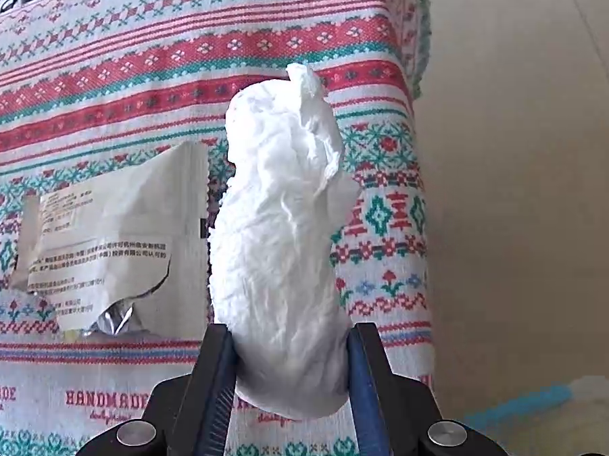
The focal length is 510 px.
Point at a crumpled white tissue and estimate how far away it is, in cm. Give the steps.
Location: (282, 249)
Opposite edges: (210, 236), (333, 244)
Size in pixels = sqrt((333 - 210)^2 + (244 - 236)^2) = 123 px
Actual size: about 2.6 cm
Depth = focal length * actual size / size in pixels = 510 * 2.6 / 123 = 10.8 cm
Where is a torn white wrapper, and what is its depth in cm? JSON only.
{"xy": [109, 249], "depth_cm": 18.3}
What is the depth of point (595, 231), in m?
0.472
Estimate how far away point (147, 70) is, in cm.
24.1
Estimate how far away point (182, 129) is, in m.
0.222
